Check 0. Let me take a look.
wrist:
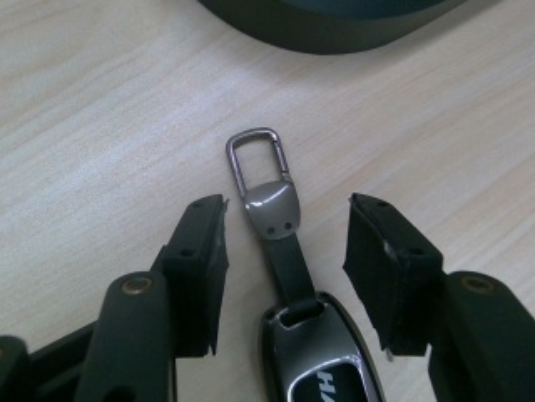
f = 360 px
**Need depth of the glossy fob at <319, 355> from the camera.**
12.5 centimeters

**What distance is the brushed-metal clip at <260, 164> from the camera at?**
14.4 centimeters

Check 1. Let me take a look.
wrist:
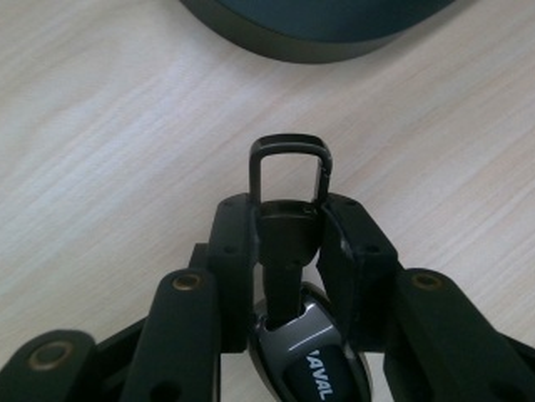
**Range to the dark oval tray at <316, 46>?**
13.6 centimeters

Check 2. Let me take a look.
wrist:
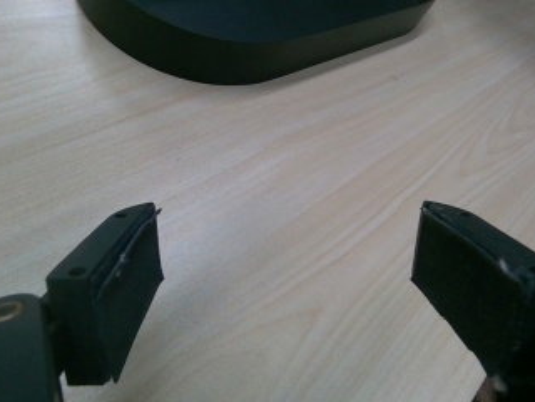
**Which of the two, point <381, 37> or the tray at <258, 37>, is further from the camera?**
Point <381, 37>

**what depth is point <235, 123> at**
19.0 centimeters

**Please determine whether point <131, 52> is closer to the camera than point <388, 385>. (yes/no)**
No

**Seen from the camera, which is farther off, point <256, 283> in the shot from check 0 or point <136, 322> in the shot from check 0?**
Point <256, 283> in the shot from check 0

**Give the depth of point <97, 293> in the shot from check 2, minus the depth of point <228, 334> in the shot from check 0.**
-7.5 centimeters

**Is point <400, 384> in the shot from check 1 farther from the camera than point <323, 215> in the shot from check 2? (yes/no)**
No

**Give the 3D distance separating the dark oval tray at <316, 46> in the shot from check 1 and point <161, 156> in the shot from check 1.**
7.7 centimeters

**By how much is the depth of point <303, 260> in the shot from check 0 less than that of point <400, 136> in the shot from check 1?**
3.8 centimeters

